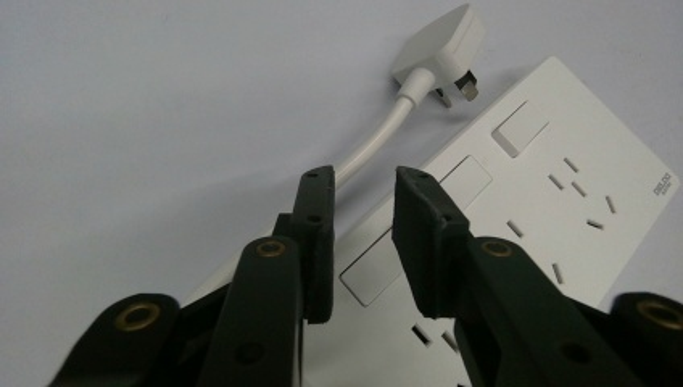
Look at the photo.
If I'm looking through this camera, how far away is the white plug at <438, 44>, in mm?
146
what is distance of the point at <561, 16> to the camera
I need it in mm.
209
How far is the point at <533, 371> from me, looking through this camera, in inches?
1.9
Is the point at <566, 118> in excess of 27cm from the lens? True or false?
False.
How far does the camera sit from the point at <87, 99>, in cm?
14.2
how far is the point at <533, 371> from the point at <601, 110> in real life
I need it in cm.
16.0
